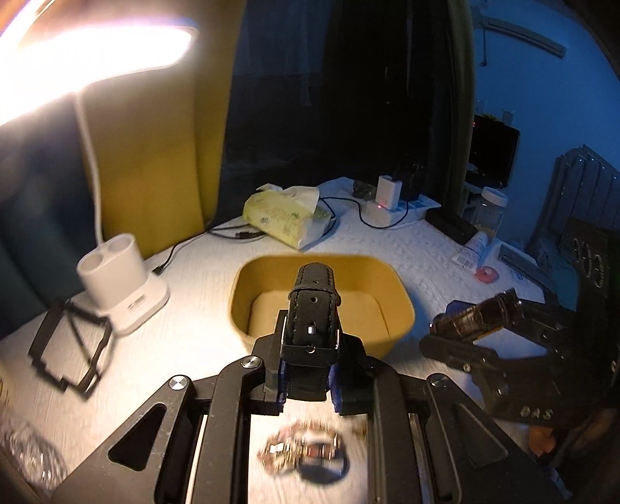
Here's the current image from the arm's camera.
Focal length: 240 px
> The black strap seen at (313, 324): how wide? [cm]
1.8 cm
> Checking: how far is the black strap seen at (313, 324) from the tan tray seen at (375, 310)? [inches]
8.2 in
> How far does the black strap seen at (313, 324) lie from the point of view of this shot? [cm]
7.6 cm
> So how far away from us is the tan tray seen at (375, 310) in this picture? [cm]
26.3 cm
